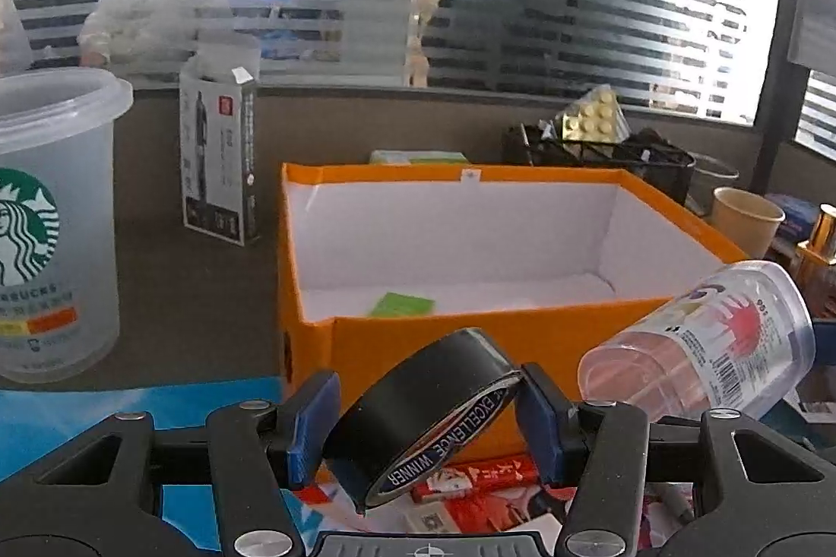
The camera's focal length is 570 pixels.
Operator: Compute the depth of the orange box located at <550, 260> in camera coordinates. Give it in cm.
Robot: 48.7 cm
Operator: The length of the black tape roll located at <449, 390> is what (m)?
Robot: 0.046 m
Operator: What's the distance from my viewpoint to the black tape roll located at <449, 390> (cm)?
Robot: 11.3 cm
